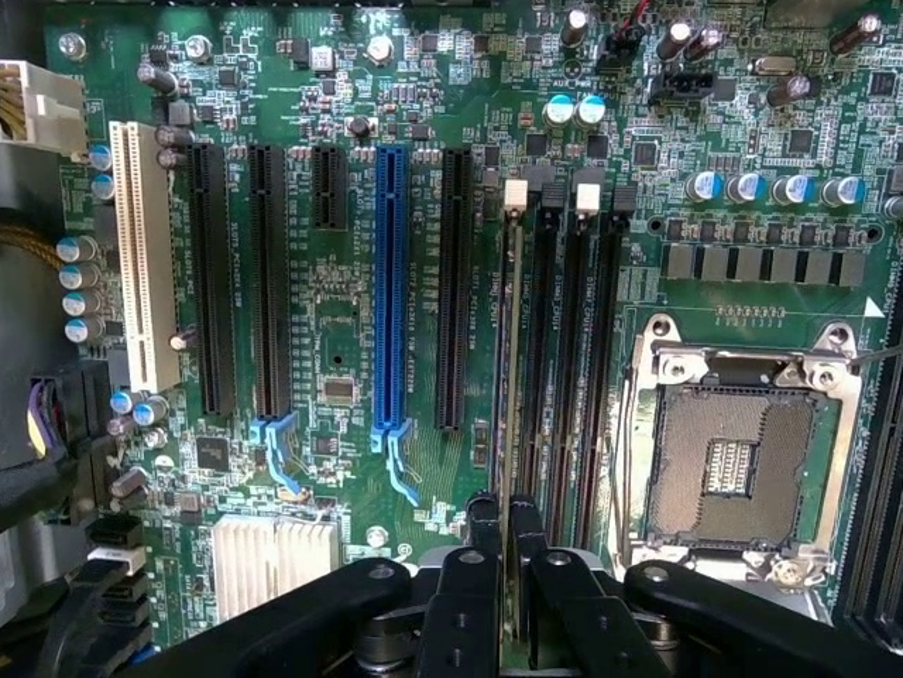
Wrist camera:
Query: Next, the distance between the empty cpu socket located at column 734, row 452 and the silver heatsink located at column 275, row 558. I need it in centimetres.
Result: Straight-line distance, the empty cpu socket located at column 734, row 452 to the silver heatsink located at column 275, row 558: 16.4 centimetres.
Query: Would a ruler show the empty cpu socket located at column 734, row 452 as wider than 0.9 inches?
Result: Yes
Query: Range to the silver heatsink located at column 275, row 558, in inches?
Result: The silver heatsink located at column 275, row 558 sits 7.8 inches from the camera.
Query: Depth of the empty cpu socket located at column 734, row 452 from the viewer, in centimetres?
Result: Measured from the camera, the empty cpu socket located at column 734, row 452 is 18.6 centimetres away.
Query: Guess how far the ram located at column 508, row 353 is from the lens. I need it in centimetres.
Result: The range from the camera to the ram located at column 508, row 353 is 18.4 centimetres.
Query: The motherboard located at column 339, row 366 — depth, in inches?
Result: From the lens, the motherboard located at column 339, row 366 is about 7.6 inches away.
